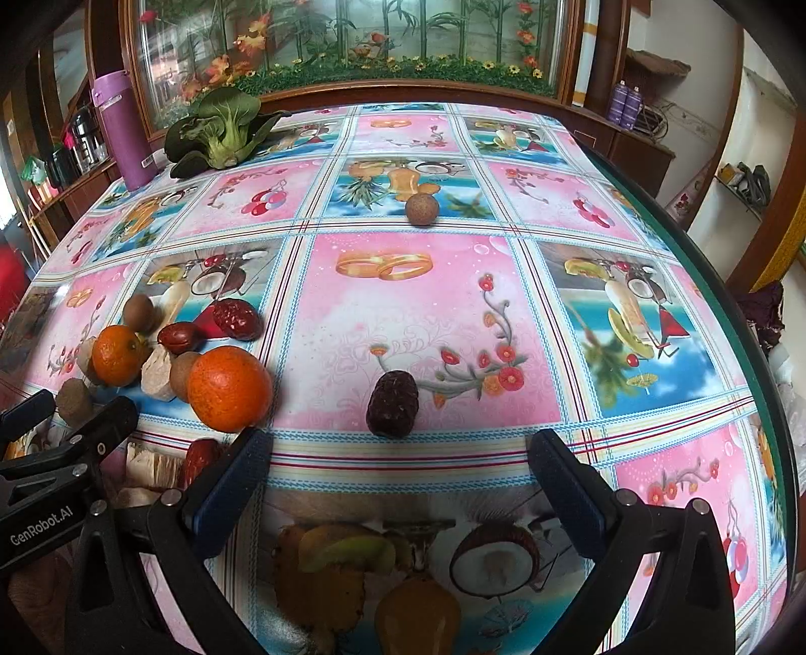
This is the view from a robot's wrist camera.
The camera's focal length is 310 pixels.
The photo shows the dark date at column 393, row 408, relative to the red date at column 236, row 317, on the right.
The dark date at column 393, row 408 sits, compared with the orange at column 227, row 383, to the right in the photo.
